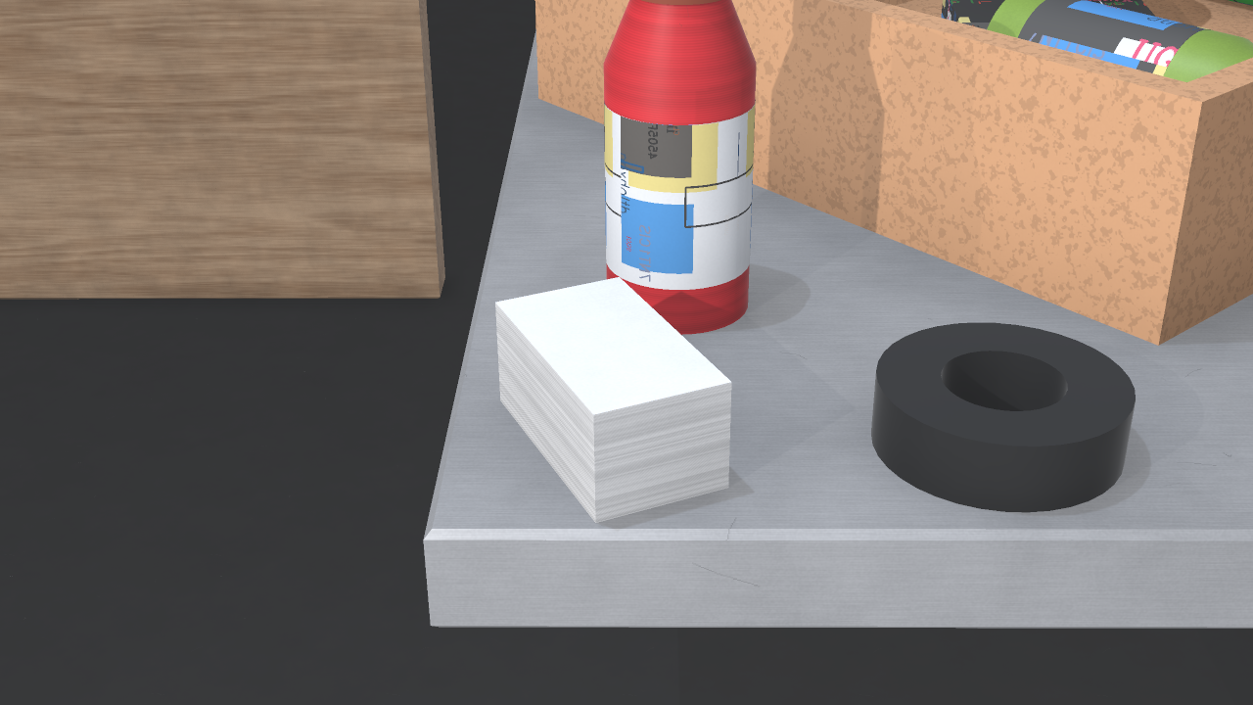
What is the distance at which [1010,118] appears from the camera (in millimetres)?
465

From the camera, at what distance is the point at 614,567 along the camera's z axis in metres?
0.372

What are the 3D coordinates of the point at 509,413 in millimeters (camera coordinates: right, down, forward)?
(-32, 17, 417)

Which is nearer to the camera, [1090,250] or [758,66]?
[1090,250]

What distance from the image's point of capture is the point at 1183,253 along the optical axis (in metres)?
0.439

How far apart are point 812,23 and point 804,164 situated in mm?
51

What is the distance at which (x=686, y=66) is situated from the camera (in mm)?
421

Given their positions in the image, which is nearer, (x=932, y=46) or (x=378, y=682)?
(x=932, y=46)

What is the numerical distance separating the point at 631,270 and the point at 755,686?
1.184m

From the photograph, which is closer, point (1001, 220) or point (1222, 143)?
point (1222, 143)

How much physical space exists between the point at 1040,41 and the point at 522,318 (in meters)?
0.287

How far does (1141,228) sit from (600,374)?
0.175 m

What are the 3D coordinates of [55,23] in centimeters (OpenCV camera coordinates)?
(-81.5, -47.0, 217.3)

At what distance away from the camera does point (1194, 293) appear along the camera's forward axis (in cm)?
45.3

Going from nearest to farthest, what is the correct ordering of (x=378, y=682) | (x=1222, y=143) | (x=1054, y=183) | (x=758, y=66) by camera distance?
(x=1222, y=143)
(x=1054, y=183)
(x=758, y=66)
(x=378, y=682)

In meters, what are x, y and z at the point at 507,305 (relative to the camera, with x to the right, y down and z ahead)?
(-0.032, -0.013, 0.408)

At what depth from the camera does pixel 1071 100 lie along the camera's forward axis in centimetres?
44.6

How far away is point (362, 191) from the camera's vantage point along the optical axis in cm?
229.0

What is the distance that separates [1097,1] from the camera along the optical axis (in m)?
0.693

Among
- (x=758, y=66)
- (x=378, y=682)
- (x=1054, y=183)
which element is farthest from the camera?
(x=378, y=682)

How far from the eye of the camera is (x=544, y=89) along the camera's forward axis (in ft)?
2.120

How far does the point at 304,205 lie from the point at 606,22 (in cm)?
177.0

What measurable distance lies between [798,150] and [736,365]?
0.421ft
